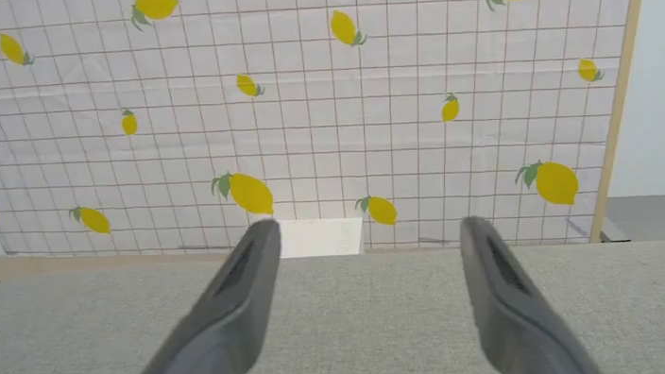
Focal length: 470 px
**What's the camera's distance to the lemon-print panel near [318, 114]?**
34.3 inches.

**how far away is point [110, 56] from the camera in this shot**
33.7 inches.

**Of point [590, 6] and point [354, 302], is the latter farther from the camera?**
Nope.

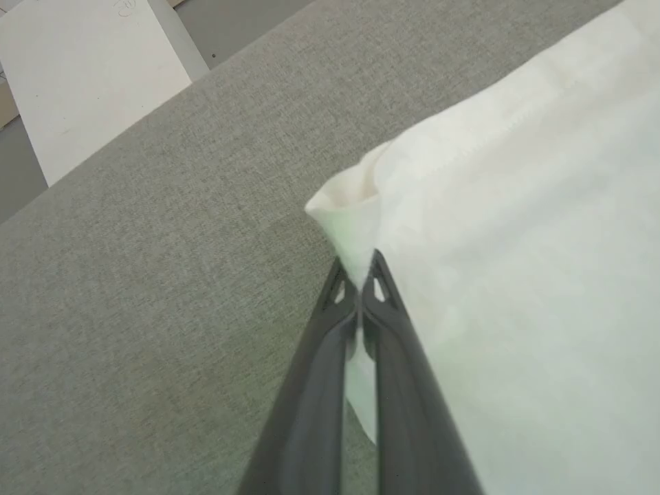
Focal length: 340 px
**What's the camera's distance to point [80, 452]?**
5.7 inches.

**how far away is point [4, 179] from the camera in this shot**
23.5 inches.

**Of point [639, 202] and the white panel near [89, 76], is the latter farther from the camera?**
Yep.

